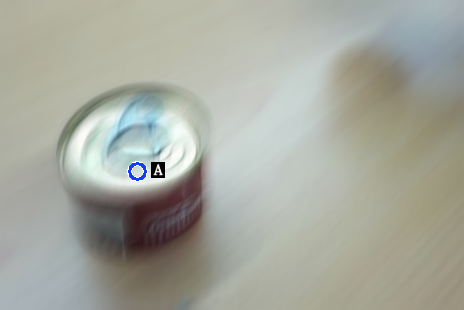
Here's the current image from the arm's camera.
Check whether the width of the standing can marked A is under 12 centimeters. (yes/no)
yes

